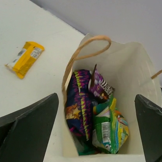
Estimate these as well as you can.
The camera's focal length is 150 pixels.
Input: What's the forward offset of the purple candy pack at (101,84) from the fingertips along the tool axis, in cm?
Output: about 13.6 centimeters
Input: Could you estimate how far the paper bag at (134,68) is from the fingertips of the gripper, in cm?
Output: about 21.0 centimeters
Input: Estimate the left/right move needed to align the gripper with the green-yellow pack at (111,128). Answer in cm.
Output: right by 2.2 centimeters
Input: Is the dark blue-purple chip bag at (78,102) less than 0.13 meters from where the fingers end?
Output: no
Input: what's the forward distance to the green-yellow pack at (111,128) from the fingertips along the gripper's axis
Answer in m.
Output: about 0.025 meters
